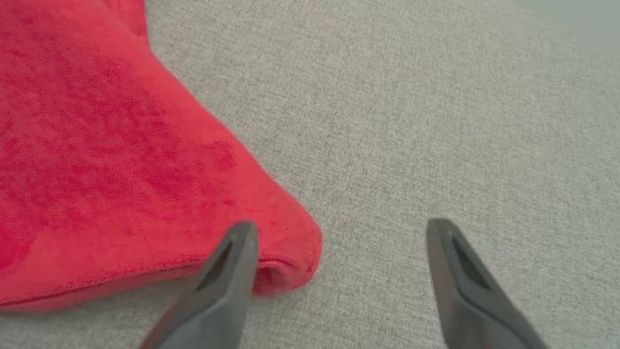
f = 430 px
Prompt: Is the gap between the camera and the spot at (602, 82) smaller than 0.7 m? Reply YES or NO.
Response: YES

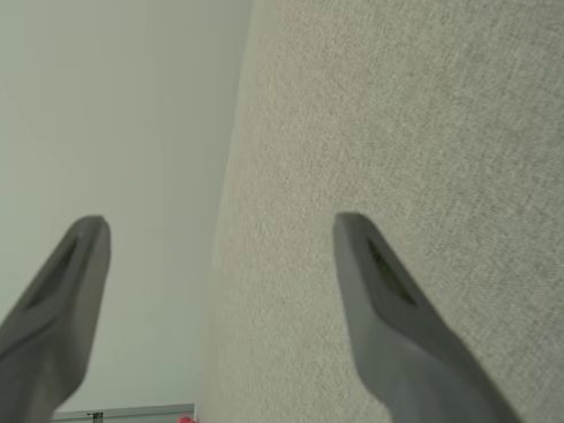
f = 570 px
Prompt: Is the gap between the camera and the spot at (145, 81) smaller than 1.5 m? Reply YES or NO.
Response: YES

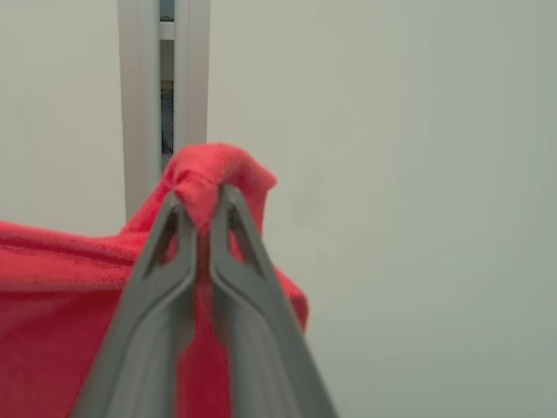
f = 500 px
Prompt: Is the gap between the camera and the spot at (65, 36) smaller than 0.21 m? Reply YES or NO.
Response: NO

